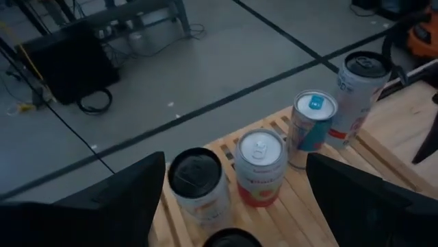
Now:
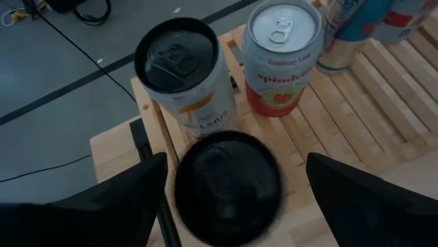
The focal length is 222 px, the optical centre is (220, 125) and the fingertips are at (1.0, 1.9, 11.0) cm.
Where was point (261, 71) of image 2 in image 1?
[248, 176]
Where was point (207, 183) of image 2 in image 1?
out of view
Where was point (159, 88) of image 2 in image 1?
[184, 194]
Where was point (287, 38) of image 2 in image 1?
[264, 155]
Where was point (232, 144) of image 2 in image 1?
[235, 237]
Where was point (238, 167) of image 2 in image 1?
out of view
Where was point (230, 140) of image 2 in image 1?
[233, 234]
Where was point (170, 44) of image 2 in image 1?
[191, 165]
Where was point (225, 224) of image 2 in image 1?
out of view
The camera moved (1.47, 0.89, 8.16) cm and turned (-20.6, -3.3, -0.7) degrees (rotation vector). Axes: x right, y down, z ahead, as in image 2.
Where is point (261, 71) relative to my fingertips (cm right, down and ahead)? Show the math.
Same point in image 1: (248, 176)
Lens distortion: small
With the camera's turn undone = (248, 176) rotated by (20.6, 3.3, 0.7) degrees = (261, 96)
Shift in y = 96 - 71 = 25 px
Pixels from centre = 96 - 125 = -29 px
Depth = (focal length · move down - pixels from centre · move ahead) / shift = (222 · 0.89 - (-29) · 8.16) / 25 = (197.58 - (-236.64)) / 25 = 434.22 / 25 = 17.4 cm
Right of the camera = (x - centre x) · depth / focal length = (261 - 220) · 17.4 / 222 = 3.2 cm
Down from the camera = (y - centre y) · depth / focal length = (71 - 125) · 17.4 / 222 = -4.2 cm
Offset = (right, down, depth) - fingertips = (3.2, -4.2, 17.4) - (1.0, 1.9, 11.0) = (2.2, -6.1, 6.4) cm
Between the fingers? no
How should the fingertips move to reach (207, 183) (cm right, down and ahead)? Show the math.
Same point in image 1: out of view, so can't triangulate
Depth by eye ≈ 10.2 cm
Right of the camera = (x - centre x) · depth / focal length = (207 - 220) · 10.2 / 222 = -0.6 cm
Down from the camera = (y - centre y) · depth / focal length = (183 - 125) · 10.2 / 222 = 2.7 cm
Offset = (right, down, depth) - fingertips = (-0.6, 2.7, 10.2) - (1.0, 1.9, 11.0) = (-1.6, 0.8, -0.8) cm
Between the fingers? yes
